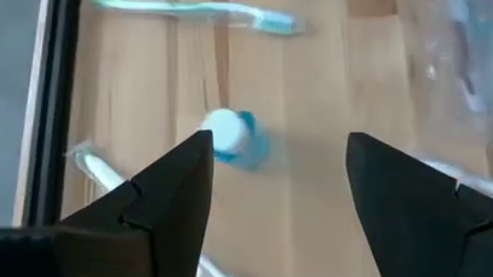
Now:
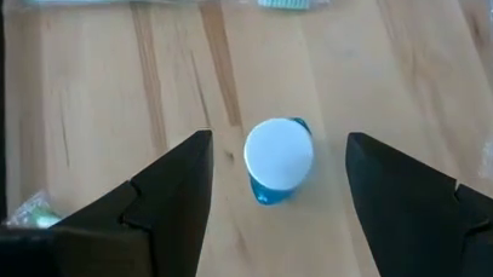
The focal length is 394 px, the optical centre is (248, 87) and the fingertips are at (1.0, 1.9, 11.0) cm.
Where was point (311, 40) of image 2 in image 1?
[287, 58]
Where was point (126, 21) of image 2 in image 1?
[161, 28]
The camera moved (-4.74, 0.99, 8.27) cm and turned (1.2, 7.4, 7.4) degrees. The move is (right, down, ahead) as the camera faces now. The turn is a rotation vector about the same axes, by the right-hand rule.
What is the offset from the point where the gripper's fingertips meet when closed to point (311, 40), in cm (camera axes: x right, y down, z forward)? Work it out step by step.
Same point in image 1: (287, 58)
Lens distortion: small
Corrected for the turn = (287, 58) rotated by (-1.2, -7.4, -7.4) degrees = (233, 65)
Disparity in x = 233 - 311 = -78 px
Pixels from centre = 233 - 248 = -15 px
Depth = (focal length * move right - pixels from centre * move ahead) / disparity = (394 * (-4.74) - (-15) * 8.27) / (-78) = (-1867.56 - (-124.05)) / (-78) = -1743.51 / (-78) = 22.4 cm
Right of the camera = (x - centre x) * depth / focal length = (311 - 248) * 22.4 / 394 = 3.6 cm
Down from the camera = (y - centre y) * depth / focal length = (40 - 87) * 22.4 / 394 = -2.7 cm
Offset = (right, down, depth) - fingertips = (3.6, -2.7, 22.4) - (1.0, 1.9, 11.0) = (2.6, -4.6, 11.4) cm
Between the fingers? no
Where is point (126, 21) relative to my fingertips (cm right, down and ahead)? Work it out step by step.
Same point in image 1: (161, 28)
Lens distortion: small
Corrected for the turn = (161, 28) rotated by (-1.2, -7.4, -7.4) degrees = (99, 50)
Disparity in y = 50 - 21 = 29 px
Pixels from centre = 50 - 87 = -37 px
Depth = (focal length * move down - pixels from centre * move ahead) / disparity = (394 * 0.99 - (-37) * 8.27) / 29 = (390.06 - (-305.99)) / 29 = 696.05 / 29 = 24.0 cm
Right of the camera = (x - centre x) * depth / focal length = (126 - 248) * 24.0 / 394 = -7.4 cm
Down from the camera = (y - centre y) * depth / focal length = (21 - 87) * 24.0 / 394 = -4.0 cm
Offset = (right, down, depth) - fingertips = (-7.4, -4.0, 24.0) - (1.0, 1.9, 11.0) = (-8.4, -5.9, 13.0) cm
Between the fingers? no
